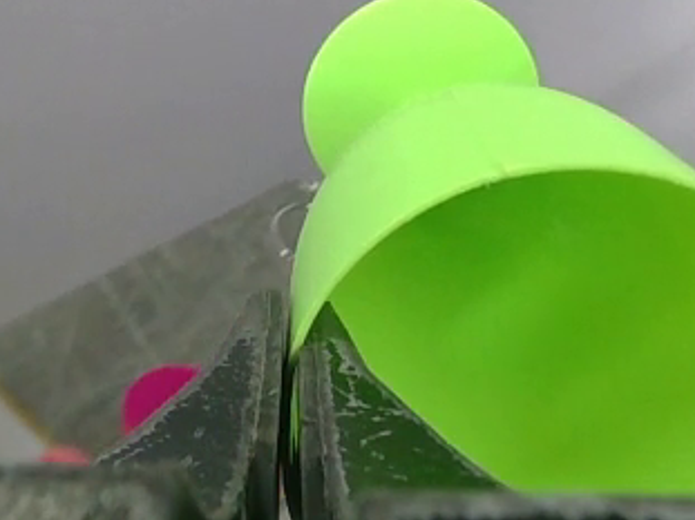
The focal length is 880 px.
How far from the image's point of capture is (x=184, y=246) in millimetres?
1014

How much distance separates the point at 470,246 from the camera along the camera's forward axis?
0.197m

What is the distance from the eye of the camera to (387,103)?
0.264 m

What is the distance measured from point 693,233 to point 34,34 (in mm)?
626

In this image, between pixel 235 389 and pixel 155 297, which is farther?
pixel 155 297

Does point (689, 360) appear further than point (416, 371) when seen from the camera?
No

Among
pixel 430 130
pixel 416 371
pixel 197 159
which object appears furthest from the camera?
pixel 197 159

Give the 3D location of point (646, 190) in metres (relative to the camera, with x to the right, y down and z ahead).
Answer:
(0.057, -0.013, 0.168)

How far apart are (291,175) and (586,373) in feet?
3.185

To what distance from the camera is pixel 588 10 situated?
884mm

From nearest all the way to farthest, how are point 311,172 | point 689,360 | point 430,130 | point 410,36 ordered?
point 430,130 → point 689,360 → point 410,36 → point 311,172

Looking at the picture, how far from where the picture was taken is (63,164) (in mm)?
791

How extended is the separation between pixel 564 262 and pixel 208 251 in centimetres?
85.5

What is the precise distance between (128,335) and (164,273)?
104 millimetres

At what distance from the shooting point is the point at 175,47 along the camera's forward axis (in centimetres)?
81.5

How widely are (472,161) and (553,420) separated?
3.23 inches

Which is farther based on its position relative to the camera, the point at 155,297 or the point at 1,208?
the point at 155,297

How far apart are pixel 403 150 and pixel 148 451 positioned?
6.8 cm

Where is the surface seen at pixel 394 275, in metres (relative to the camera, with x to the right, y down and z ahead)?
(0.010, 0.003, 0.193)

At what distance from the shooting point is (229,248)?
103.1cm

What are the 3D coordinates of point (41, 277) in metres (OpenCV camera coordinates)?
(-0.306, 0.018, 0.861)

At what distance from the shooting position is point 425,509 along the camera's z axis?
34mm

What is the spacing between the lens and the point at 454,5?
25.6cm
